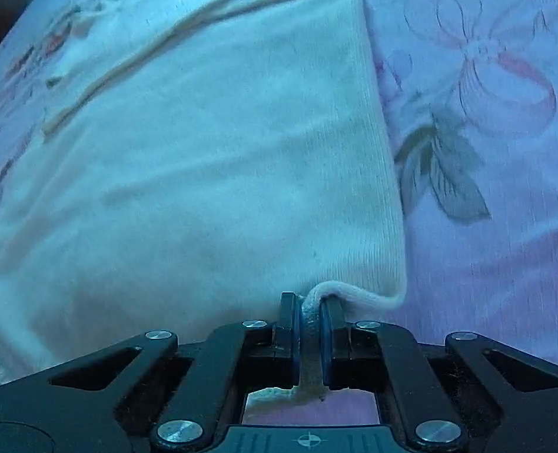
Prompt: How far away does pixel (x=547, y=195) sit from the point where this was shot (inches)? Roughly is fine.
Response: about 6 inches

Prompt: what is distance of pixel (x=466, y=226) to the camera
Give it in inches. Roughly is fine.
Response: about 7 inches

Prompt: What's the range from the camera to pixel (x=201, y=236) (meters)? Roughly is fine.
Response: about 0.23 meters

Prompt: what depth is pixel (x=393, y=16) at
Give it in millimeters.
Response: about 245 millimeters

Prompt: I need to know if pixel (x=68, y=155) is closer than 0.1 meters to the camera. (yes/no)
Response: no

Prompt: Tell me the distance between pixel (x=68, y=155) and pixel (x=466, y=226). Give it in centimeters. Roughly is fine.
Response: about 32 centimeters

